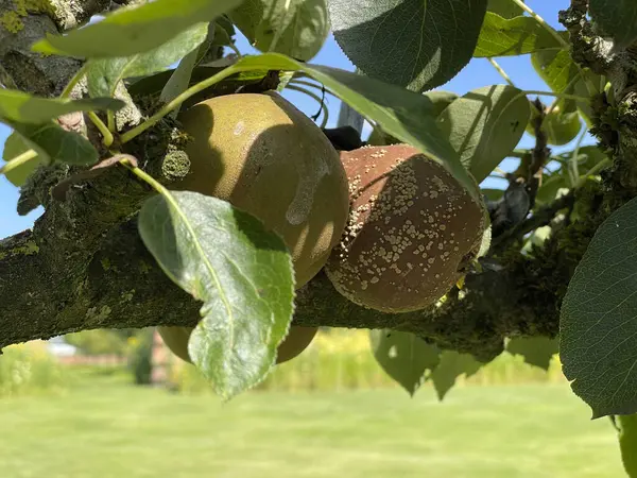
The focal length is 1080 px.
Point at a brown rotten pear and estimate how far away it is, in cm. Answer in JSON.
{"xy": [271, 171], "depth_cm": 35.5}
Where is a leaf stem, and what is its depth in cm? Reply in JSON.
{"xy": [181, 101], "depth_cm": 31.9}
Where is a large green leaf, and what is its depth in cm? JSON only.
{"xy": [376, 106], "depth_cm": 29.2}
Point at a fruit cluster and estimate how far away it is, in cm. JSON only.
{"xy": [333, 207], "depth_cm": 37.4}
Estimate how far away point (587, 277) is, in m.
0.379
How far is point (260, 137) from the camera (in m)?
0.355
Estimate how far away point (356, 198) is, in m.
0.415
